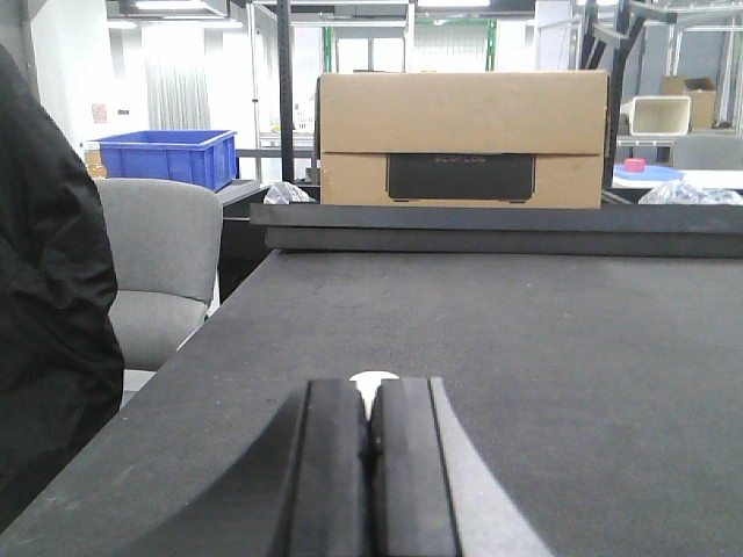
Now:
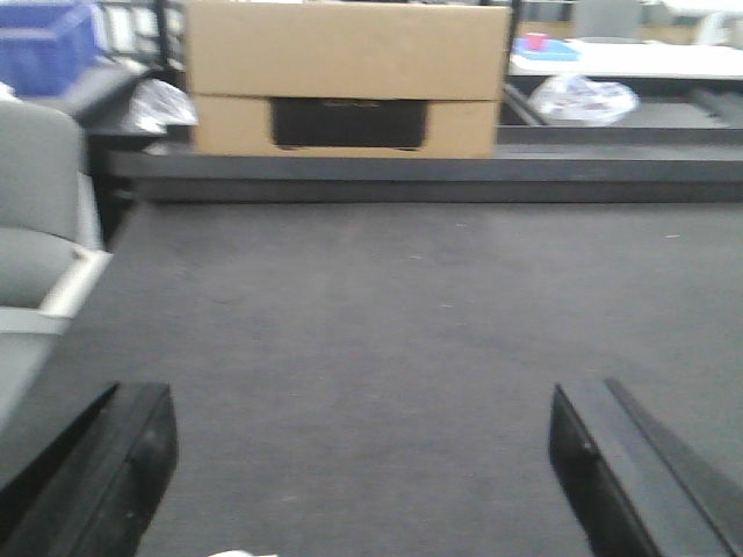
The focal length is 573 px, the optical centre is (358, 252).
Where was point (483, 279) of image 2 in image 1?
[603, 300]
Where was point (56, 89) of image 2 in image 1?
hidden
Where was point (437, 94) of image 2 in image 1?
[542, 148]
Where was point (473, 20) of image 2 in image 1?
[574, 81]
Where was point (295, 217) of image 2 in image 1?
[408, 261]
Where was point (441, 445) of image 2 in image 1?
[574, 402]
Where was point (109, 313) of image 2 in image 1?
[244, 311]
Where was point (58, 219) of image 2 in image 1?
[196, 284]
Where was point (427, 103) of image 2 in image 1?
[533, 157]
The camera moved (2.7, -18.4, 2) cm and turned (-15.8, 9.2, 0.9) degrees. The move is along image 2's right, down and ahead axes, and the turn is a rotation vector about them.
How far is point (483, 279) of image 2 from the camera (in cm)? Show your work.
In image 1: (603, 300)
Lens distortion: small
With the camera's turn undone = (603, 300) rotated by (15.8, -9.2, -0.9) degrees = (502, 139)
Shift in y = 139 - 279 = -140 px
Pixels from centre = 139 - 252 = -113 px
Depth = (focal length * move down - pixels from centre * move ahead) / shift = (573 * (-18.4) - (-113) * 2) / (-140) = (-10543.2 - (-226)) / (-140) = -10317.2 / (-140) = 73.7 cm
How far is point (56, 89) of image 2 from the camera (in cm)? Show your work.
In image 1: hidden, so can't triangulate
Estimated depth ~ 131.1 cm
